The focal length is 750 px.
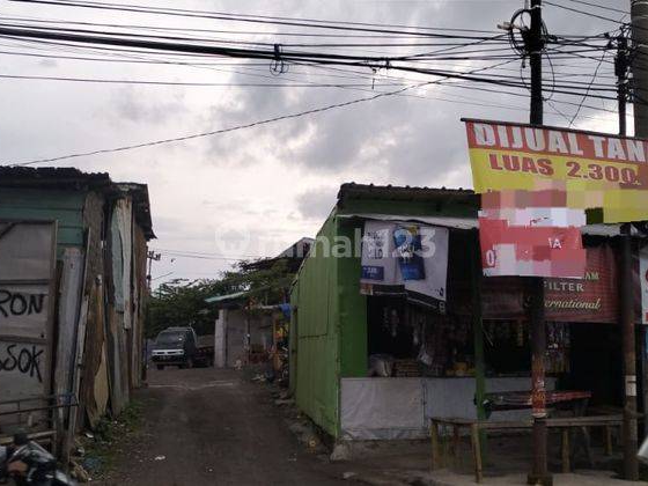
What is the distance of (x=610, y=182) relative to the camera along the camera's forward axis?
981 cm

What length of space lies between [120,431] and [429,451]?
581 centimetres

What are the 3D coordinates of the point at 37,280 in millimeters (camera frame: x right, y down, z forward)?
(-4166, 547, 10929)

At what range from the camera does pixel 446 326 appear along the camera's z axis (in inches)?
492

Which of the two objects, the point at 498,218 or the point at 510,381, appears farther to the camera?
the point at 510,381

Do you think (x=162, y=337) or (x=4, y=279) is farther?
(x=162, y=337)

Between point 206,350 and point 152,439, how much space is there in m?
23.6

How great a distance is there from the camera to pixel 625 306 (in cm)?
985

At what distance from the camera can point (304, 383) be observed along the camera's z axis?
1652 cm

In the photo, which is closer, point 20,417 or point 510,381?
point 20,417

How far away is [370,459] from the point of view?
38.2 feet

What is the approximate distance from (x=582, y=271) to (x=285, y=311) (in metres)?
16.4

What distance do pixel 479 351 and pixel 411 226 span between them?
2.17 m

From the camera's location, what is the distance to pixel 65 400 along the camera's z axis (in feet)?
35.2

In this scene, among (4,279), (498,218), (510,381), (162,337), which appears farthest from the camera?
(162,337)

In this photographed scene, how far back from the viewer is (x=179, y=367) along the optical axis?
3482cm

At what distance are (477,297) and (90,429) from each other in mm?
6773

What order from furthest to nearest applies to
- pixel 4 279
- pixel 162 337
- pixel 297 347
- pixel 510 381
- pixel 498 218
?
pixel 162 337
pixel 297 347
pixel 510 381
pixel 4 279
pixel 498 218

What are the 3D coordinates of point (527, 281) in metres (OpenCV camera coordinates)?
(2.97, 0.57, 10.99)

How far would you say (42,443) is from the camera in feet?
32.9

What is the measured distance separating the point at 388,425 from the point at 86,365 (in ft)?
16.2

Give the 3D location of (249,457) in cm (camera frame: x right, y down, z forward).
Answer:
(-123, 353, 1236)

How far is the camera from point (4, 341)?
35.4 feet
